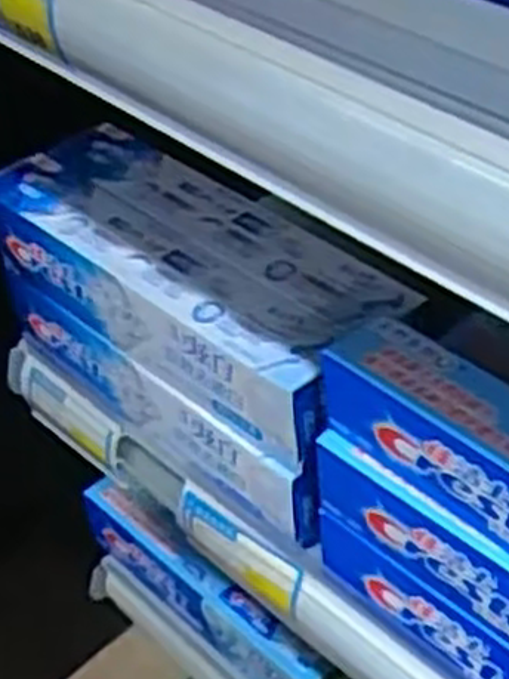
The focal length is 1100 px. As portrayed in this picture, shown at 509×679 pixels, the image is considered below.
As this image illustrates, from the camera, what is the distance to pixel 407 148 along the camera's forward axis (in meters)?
0.259

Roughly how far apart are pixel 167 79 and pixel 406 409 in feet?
0.429

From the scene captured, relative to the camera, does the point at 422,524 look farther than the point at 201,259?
No

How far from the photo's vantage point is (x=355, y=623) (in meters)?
0.451

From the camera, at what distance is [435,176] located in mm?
253

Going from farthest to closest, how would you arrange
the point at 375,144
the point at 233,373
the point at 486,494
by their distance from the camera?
the point at 233,373 → the point at 486,494 → the point at 375,144

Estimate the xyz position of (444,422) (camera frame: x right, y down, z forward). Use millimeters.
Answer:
(63, 28, 359)

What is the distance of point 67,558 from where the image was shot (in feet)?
3.993

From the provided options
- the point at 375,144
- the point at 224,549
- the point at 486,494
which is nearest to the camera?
the point at 375,144

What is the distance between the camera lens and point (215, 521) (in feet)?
1.649

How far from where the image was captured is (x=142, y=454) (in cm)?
55.2

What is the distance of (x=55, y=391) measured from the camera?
58.2 cm

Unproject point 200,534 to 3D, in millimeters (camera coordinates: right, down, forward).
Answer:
(-25, 92, 515)

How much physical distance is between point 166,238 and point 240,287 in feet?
0.174

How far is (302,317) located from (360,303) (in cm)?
2.5

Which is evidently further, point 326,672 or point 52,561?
point 52,561

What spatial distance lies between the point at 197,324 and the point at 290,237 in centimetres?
6.5

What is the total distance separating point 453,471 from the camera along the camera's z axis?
1.188ft

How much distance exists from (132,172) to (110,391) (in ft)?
0.347

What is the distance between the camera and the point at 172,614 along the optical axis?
69.9 cm

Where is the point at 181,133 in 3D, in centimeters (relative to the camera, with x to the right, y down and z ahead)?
(-2.1, -5.9, 32.9)

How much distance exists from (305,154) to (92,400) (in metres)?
0.302

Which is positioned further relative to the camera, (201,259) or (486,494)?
(201,259)
